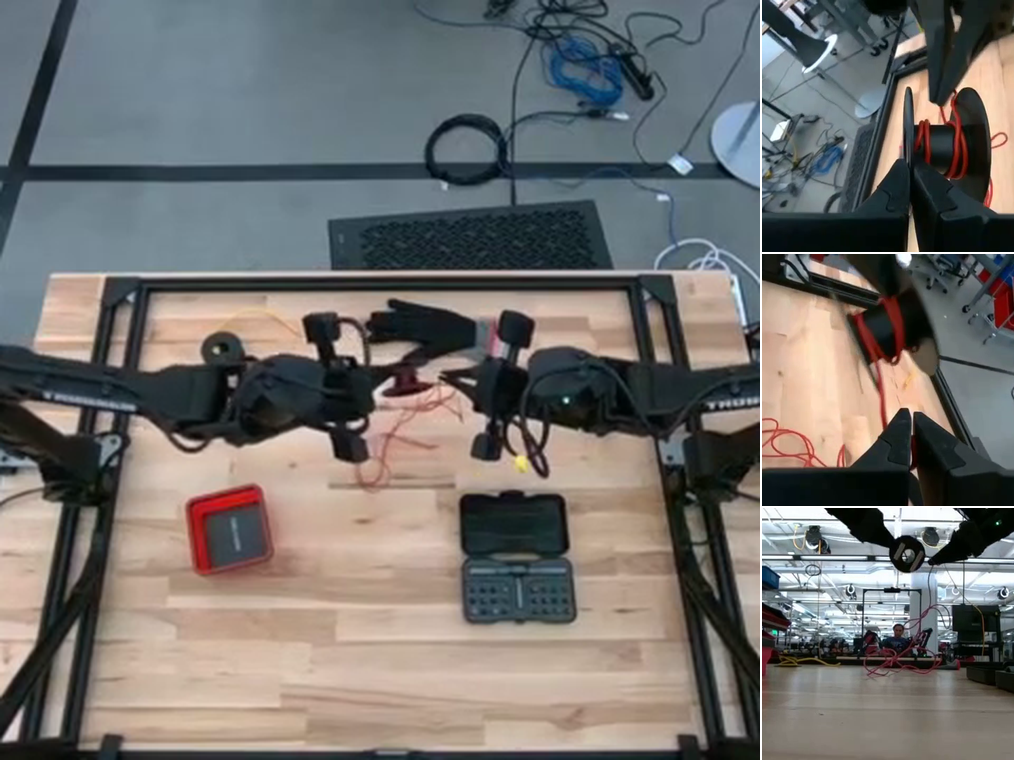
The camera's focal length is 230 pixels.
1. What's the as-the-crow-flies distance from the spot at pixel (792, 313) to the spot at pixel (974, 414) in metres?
~1.65 m.
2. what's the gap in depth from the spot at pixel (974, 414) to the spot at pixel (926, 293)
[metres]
~1.35 m.
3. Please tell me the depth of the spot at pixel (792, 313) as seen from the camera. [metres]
~0.47 m.
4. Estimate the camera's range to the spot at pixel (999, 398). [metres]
~2.13 m.
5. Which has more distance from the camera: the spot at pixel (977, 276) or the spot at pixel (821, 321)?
The spot at pixel (977, 276).
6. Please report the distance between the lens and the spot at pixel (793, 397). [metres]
~0.35 m.
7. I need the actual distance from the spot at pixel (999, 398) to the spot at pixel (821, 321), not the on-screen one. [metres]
~2.05 m.
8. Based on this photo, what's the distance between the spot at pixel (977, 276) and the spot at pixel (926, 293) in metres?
~0.86 m.
